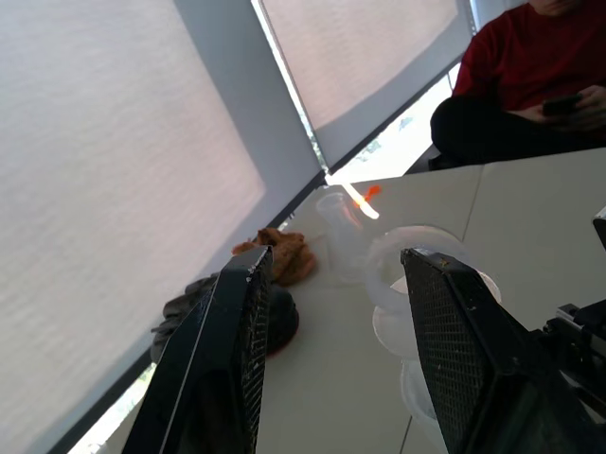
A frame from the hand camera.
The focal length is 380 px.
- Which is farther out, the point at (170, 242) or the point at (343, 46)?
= point at (343, 46)
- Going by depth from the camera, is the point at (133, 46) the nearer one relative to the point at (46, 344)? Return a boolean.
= false
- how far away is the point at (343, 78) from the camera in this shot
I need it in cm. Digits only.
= 138.0
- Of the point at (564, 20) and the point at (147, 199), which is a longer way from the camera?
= point at (564, 20)
